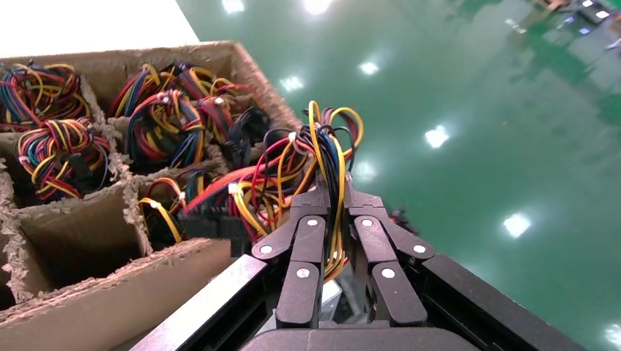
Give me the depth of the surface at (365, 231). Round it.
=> about 11 cm
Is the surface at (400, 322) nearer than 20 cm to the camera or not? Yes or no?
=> yes
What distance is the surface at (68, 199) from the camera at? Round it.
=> about 29 cm
